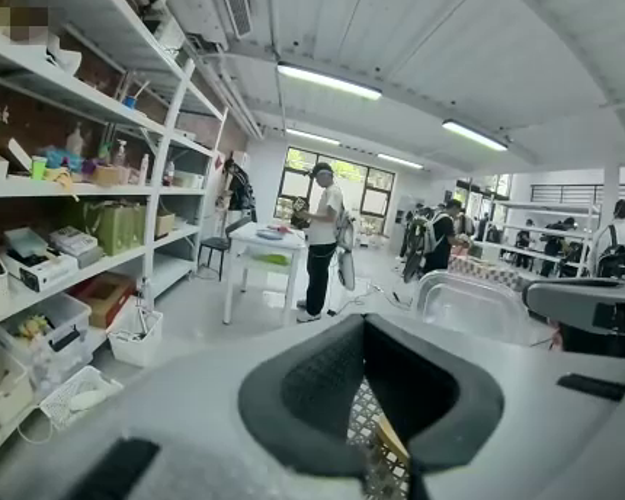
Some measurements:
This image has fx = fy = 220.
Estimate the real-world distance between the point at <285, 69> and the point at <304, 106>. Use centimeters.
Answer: It's about 187.6 cm.
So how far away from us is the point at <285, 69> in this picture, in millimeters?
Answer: That's 1869 mm.
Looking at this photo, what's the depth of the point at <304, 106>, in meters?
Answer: That's 3.579 m.
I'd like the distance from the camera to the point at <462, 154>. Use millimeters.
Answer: About 3595 mm.
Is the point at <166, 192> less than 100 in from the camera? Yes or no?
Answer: Yes.
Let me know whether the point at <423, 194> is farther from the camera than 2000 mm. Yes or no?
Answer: Yes.
